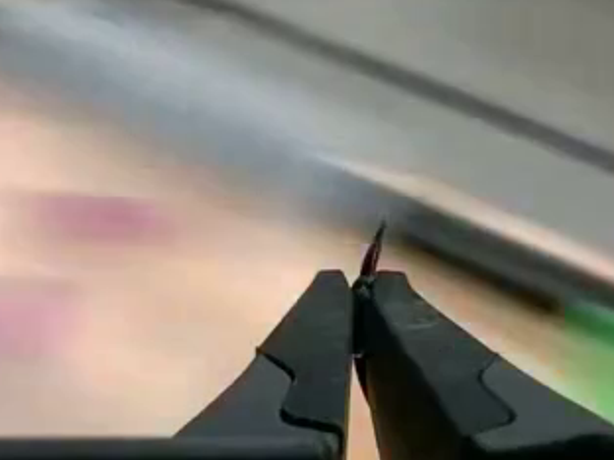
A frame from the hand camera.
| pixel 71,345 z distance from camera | 24.5 cm |
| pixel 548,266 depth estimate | 25.6 cm |
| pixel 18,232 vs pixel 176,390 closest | pixel 176,390 |
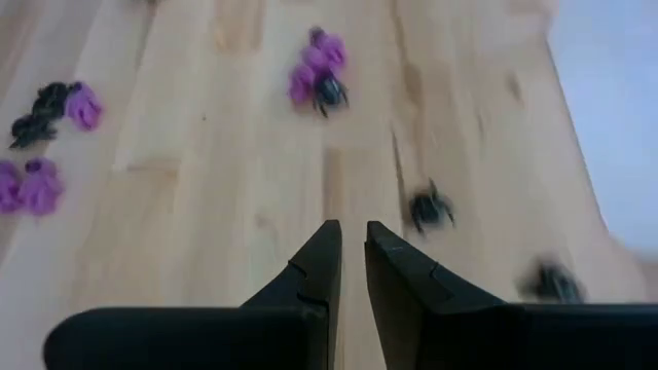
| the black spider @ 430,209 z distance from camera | 18.7 cm |
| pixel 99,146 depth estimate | 21.1 cm |
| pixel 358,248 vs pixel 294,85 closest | pixel 358,248 |
